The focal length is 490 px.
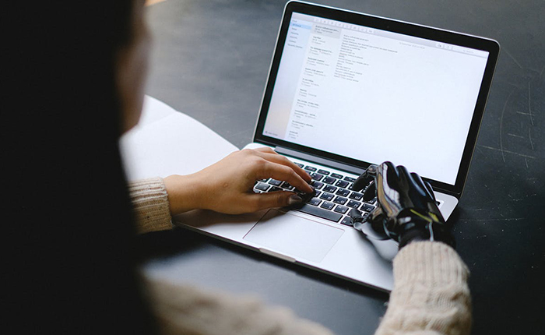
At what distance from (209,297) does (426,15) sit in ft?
3.71

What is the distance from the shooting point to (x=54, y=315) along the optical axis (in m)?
0.29

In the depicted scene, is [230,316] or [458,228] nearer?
[230,316]

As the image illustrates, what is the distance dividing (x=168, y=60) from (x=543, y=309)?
103cm

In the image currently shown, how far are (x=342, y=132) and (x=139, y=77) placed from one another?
2.05 feet

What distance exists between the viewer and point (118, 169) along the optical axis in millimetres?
268

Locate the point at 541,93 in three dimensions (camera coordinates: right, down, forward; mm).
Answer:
(624, -172, 1146)

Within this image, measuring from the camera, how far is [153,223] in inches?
30.3

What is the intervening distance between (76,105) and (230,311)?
466 millimetres

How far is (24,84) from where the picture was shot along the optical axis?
0.23 m

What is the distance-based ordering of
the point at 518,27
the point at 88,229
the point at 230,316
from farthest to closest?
the point at 518,27 > the point at 230,316 > the point at 88,229

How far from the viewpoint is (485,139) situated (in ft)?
3.40

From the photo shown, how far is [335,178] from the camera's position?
35.4 inches

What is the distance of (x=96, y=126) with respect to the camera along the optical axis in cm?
25

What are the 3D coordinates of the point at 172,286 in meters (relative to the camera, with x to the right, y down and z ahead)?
(-0.14, 0.17, 0.69)

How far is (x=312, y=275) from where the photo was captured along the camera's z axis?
0.71m

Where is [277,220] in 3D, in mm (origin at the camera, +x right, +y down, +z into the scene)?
(8, 85, 797)

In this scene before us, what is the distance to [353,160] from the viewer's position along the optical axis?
3.00 ft

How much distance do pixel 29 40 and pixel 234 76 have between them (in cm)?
106

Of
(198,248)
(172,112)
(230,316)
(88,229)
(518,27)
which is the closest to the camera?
(88,229)

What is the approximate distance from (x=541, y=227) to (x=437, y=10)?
2.89 ft

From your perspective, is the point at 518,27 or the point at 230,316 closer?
the point at 230,316

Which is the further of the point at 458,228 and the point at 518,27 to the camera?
the point at 518,27
